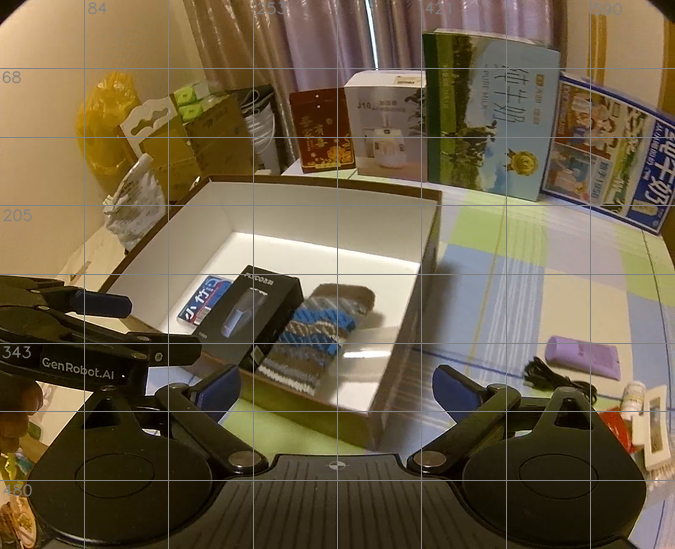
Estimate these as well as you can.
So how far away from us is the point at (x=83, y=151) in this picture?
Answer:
From the lens, the point at (x=83, y=151) is about 991 millimeters away.
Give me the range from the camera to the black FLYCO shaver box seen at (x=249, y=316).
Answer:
The estimated depth of the black FLYCO shaver box seen at (x=249, y=316) from the camera is 332 millimeters.
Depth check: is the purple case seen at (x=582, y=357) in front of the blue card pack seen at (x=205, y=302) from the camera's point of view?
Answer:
yes
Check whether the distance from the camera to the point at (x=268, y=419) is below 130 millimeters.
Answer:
no
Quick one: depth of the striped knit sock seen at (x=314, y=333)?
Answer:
The distance between the lens and the striped knit sock seen at (x=314, y=333) is 305 millimeters.
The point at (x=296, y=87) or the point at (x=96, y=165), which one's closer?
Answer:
Comparing the point at (x=96, y=165) with the point at (x=296, y=87), the nearer to the camera is the point at (x=96, y=165).
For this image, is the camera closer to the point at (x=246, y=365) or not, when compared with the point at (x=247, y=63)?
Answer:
yes
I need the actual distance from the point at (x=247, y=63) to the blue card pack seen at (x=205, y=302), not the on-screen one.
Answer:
Taking depth into account, the point at (x=247, y=63) and the blue card pack seen at (x=205, y=302) are 1622 millimeters apart.
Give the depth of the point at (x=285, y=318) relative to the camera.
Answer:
The point at (x=285, y=318) lies at roughly 351 millimeters from the camera.
